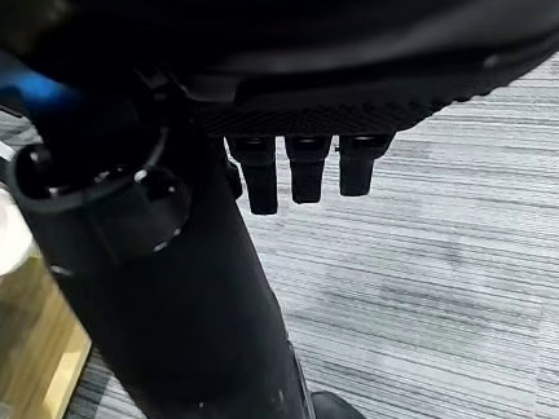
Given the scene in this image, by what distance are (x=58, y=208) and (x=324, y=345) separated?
580 mm

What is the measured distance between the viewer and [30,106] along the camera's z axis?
2.50 inches

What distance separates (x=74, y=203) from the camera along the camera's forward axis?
6.1 centimetres

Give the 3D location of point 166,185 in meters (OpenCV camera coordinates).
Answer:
(-0.019, -0.004, 0.065)

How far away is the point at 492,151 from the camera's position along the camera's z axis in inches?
26.68

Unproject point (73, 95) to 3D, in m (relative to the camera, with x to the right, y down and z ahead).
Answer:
(-0.033, -0.018, 0.062)

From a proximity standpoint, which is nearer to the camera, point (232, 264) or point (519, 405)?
point (232, 264)

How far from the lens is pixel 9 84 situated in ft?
0.204

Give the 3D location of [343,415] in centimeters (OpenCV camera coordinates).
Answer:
(8.9, 28.8, 52.6)

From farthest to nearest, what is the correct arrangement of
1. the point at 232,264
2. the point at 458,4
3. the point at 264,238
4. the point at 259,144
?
1. the point at 264,238
2. the point at 259,144
3. the point at 232,264
4. the point at 458,4

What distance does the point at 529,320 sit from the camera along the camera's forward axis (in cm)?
55.3

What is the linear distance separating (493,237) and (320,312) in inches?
11.52

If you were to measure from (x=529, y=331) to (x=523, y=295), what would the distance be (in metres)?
0.052

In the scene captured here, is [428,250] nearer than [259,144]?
No

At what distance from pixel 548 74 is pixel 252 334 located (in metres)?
0.835

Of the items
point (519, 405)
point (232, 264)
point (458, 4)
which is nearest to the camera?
point (458, 4)

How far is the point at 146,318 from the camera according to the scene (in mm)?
71

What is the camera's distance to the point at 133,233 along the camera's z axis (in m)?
0.064

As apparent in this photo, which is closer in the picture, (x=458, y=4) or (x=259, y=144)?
(x=458, y=4)

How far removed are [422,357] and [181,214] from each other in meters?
0.578

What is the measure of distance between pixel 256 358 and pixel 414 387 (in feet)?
1.770

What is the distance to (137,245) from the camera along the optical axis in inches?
2.55

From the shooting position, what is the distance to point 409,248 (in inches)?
24.95
